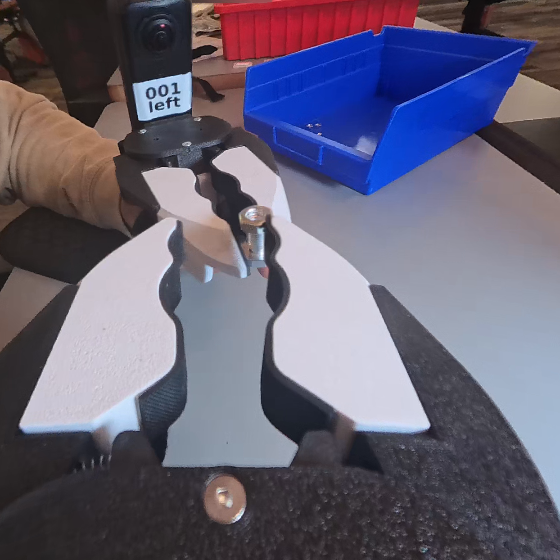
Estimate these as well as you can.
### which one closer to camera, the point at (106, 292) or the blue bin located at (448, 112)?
point at (106, 292)

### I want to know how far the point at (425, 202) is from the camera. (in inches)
15.9

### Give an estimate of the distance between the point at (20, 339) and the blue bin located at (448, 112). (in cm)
45.6

